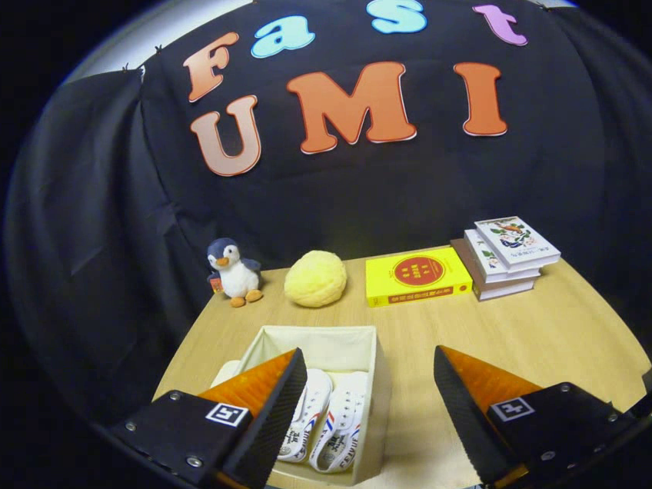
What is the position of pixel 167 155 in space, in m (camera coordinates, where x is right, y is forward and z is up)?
(-0.709, 0.879, 0.436)

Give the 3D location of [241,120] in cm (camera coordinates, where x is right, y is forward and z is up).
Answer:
(-31.4, 74.5, 48.8)

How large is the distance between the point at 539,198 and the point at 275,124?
96.1cm

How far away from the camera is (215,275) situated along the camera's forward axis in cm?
74.3

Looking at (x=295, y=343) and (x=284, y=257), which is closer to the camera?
(x=295, y=343)

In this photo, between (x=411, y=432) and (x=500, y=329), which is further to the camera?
(x=500, y=329)

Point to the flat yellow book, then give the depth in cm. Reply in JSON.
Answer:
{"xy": [417, 274], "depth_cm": 59.3}

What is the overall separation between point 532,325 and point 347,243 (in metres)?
0.674

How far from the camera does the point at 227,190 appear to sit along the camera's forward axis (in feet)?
2.994

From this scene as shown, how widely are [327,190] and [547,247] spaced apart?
694mm

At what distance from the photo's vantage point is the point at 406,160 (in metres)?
0.712

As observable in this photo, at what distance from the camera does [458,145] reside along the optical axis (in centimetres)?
64.4

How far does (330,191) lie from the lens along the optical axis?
2.708 feet

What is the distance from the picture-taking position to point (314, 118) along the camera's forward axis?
700mm

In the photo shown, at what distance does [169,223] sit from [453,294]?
114.2 centimetres

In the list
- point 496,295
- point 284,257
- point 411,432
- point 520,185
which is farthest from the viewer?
point 284,257

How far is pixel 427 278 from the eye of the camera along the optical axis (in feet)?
1.868

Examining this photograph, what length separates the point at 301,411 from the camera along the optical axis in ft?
1.015
